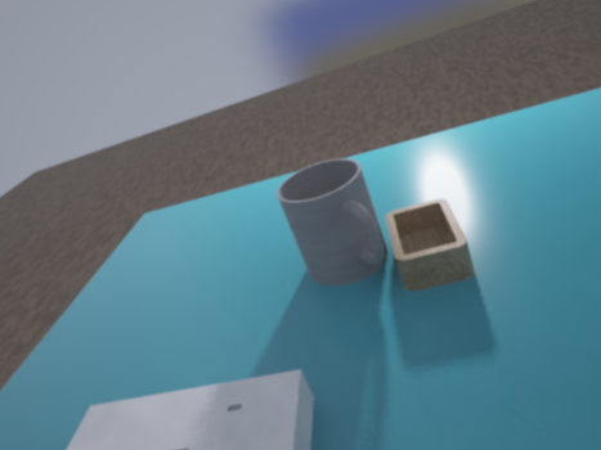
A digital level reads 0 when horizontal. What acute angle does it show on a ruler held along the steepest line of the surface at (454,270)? 90 degrees
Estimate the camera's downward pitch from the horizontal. 27 degrees
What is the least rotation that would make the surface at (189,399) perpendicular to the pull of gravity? 0 degrees
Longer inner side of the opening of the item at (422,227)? 7.9 cm
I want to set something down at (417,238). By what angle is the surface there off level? 2 degrees
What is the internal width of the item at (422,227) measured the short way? 4.7 cm
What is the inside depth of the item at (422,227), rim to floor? 2.8 cm
